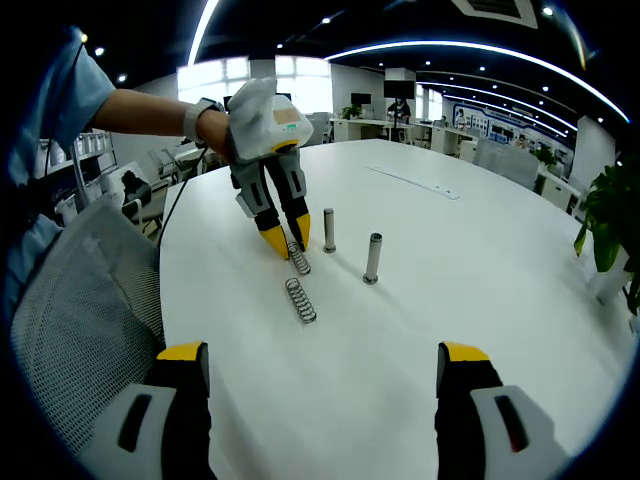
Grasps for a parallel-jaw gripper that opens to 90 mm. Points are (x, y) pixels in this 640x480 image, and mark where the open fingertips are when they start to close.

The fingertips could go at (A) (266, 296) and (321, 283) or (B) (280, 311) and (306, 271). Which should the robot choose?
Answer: A

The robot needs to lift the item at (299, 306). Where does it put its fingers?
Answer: [[281, 306], [318, 297]]

